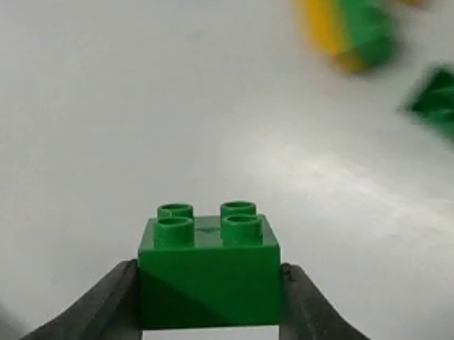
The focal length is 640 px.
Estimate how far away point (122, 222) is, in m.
0.43
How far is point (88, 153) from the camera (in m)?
0.46
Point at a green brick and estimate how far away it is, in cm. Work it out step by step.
Position in the image: (208, 272)
Edges: (138, 268), (279, 262)
Span in pixels = √((279 − 138)² + (268 − 262)²) = 141 px
Physical span ≈ 3.2 cm
Depth = focal length × physical span / span in pixels = 640 × 3.2 / 141 = 14.5 cm
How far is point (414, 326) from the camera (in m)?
0.33
